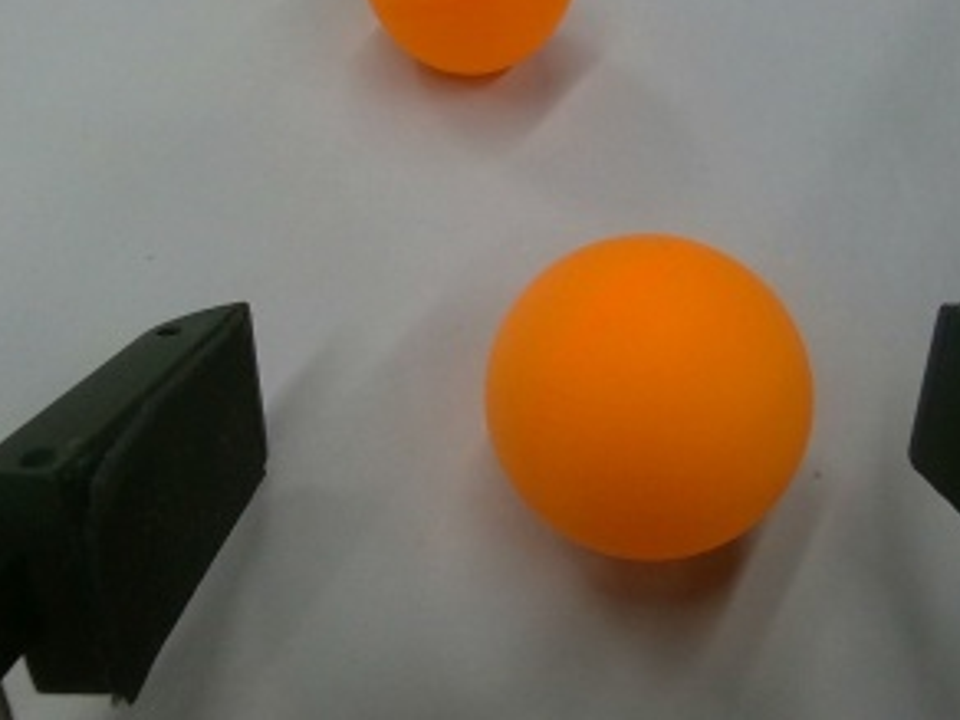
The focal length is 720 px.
width of the orange ball at pixel column 649, row 383 in scene	38 millimetres
